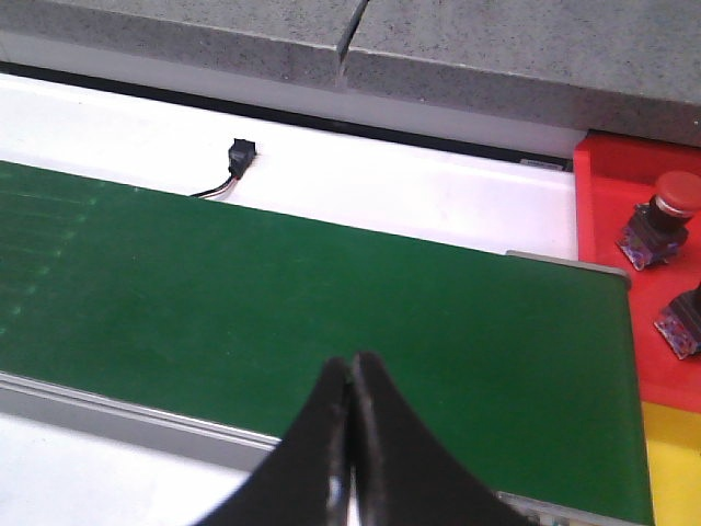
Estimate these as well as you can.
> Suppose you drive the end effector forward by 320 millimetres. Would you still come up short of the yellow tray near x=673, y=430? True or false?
false
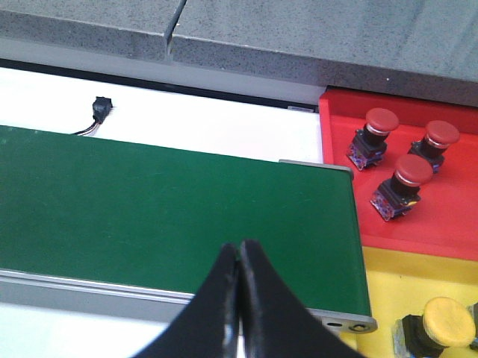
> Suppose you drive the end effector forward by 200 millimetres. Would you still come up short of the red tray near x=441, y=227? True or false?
true
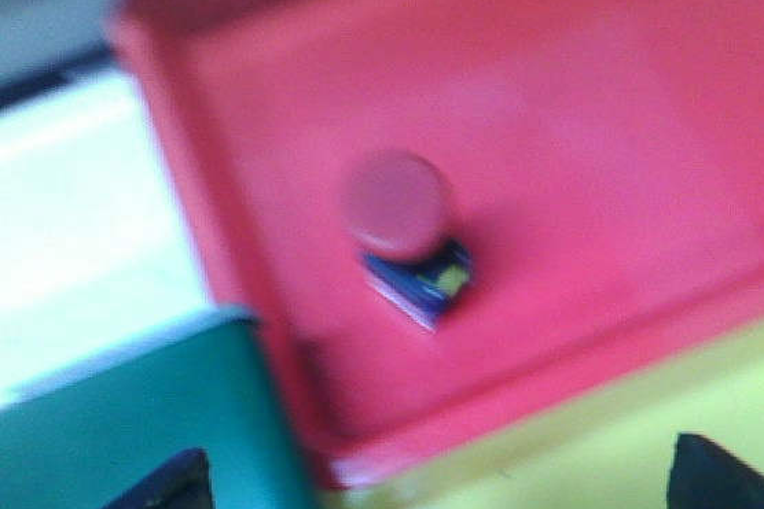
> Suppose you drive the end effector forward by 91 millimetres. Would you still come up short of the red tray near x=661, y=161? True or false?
true
